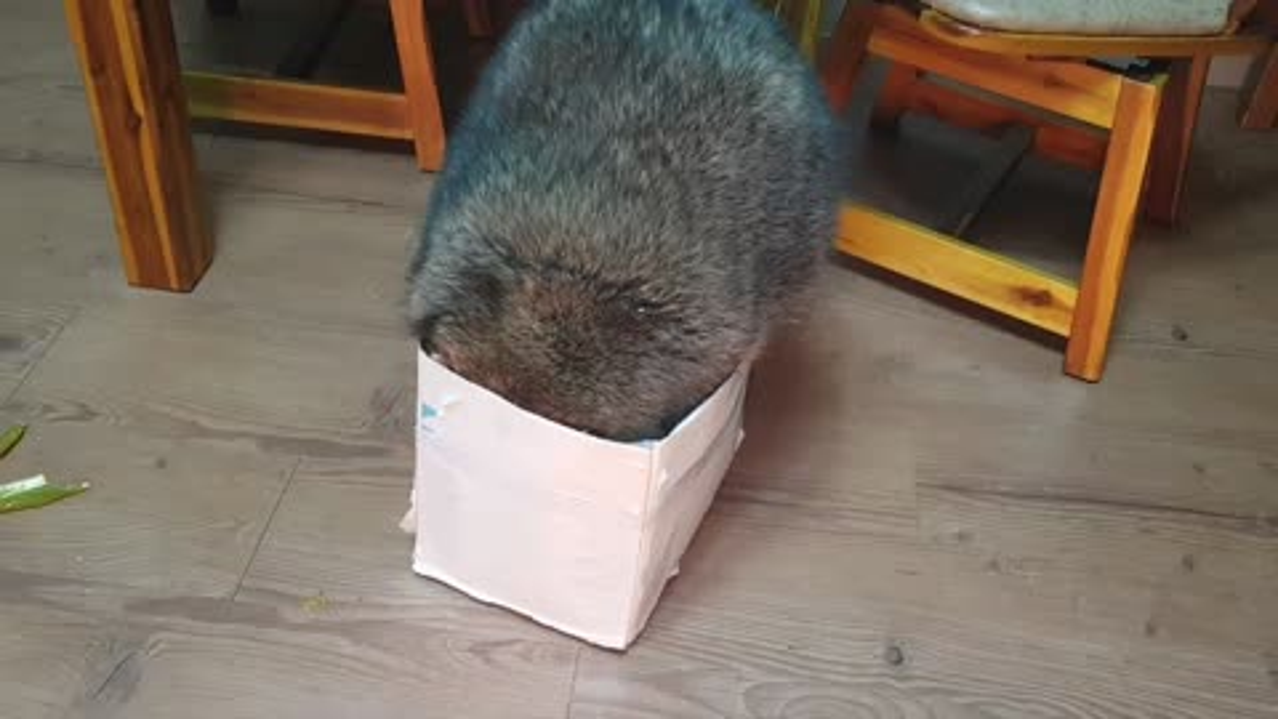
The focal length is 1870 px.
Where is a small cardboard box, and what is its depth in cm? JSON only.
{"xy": [560, 504], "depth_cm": 169.1}
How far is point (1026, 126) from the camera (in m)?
2.44
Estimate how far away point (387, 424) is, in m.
2.02
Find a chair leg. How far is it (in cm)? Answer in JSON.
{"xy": [1111, 230], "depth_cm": 204.7}
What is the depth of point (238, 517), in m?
1.90
